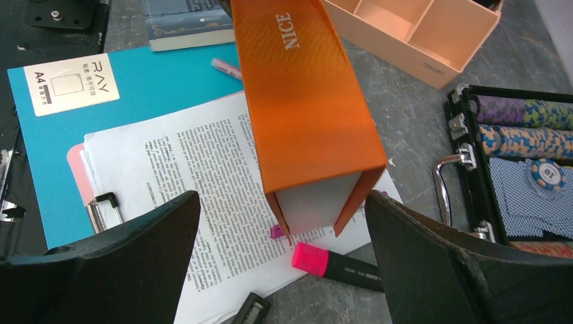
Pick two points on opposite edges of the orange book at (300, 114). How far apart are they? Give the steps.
True span ≈ 4.1 cm
Edge pixels: (251, 124), (365, 102)
Span in the image = √((365 - 251)² + (124 - 102)²) = 116 px
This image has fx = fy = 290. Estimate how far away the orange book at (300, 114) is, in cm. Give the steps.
Distance from the camera = focal length × true span / span in the image = 290 × 4.1 / 116 = 10.2 cm
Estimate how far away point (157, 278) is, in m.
0.10
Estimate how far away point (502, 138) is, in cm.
35.4
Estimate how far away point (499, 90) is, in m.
0.39
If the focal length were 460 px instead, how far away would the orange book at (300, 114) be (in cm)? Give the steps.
Distance from the camera = focal length × true span / span in the image = 460 × 4.1 / 116 = 16.3 cm
